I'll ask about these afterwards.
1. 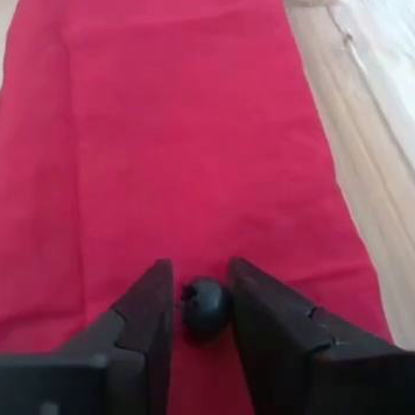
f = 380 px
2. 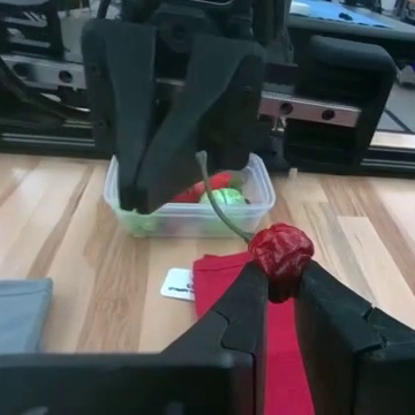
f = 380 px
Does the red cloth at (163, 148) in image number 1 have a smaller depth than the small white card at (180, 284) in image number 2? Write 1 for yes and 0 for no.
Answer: 1
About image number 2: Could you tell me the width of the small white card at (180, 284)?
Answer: 2.6 centimeters
